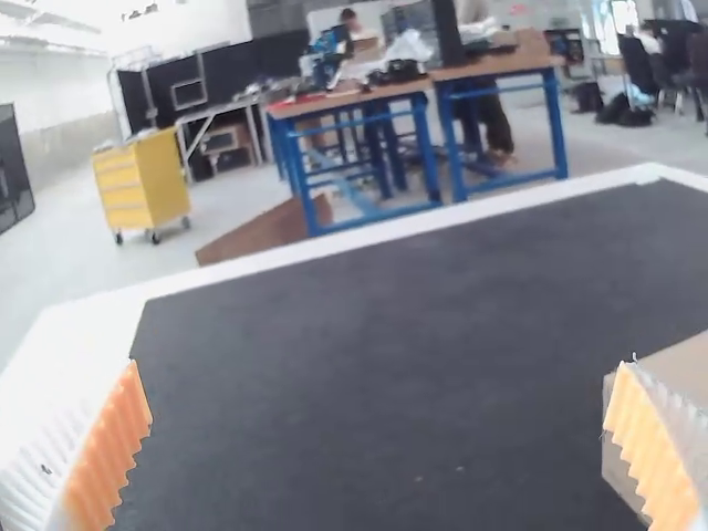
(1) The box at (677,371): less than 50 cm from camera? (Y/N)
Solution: Y
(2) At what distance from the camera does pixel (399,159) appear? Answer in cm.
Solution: 328.1 cm
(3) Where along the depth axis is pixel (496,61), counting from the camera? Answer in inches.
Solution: 93.8 in
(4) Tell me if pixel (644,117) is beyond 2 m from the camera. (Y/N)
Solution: Y
